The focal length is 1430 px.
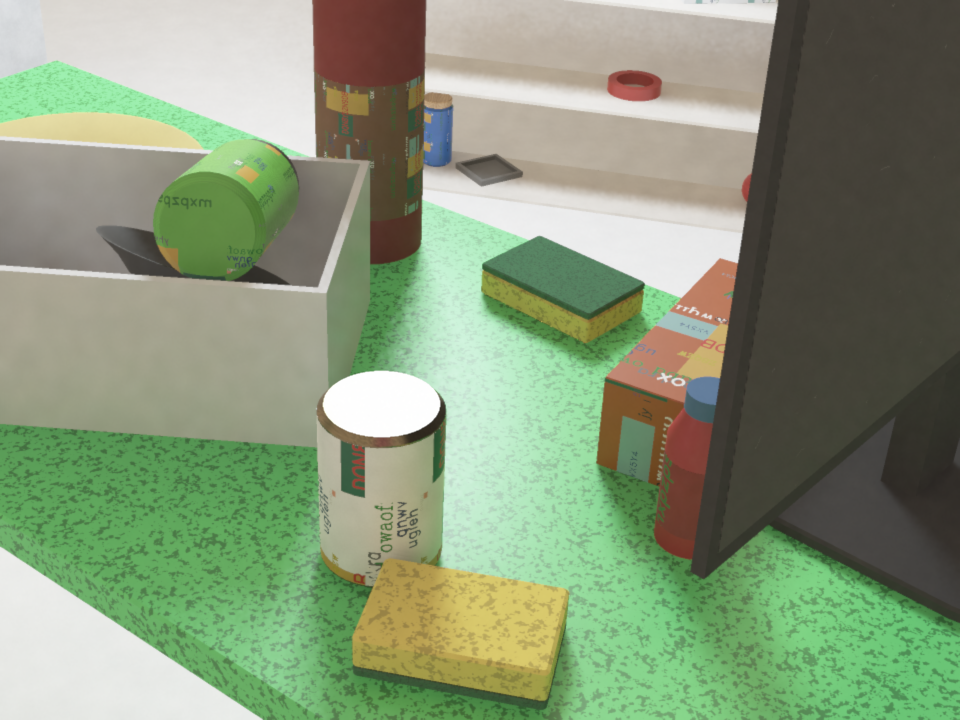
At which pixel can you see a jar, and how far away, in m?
(226, 210), 0.916 m

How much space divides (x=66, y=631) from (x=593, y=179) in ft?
5.305

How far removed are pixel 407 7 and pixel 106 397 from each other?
0.370 meters

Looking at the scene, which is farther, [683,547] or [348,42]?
[348,42]

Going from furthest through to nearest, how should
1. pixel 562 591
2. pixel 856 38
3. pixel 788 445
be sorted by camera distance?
1. pixel 562 591
2. pixel 788 445
3. pixel 856 38

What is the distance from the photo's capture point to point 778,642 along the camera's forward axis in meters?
0.821

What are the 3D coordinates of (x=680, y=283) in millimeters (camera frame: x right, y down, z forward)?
(379, -145, 2707)

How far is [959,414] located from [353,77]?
50.7cm

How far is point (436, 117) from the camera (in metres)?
3.021

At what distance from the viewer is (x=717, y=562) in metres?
0.682

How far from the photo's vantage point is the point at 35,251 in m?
1.122

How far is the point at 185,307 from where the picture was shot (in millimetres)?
911

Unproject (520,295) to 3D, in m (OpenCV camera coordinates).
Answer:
(0.032, -0.050, 1.115)

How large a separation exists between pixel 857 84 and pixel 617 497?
0.398m

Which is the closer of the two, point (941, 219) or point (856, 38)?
point (856, 38)

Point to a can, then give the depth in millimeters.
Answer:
(380,473), 796 millimeters

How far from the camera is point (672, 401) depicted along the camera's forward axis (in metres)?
0.902

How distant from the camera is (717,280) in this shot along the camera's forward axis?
3.396 ft

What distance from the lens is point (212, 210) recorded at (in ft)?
3.008
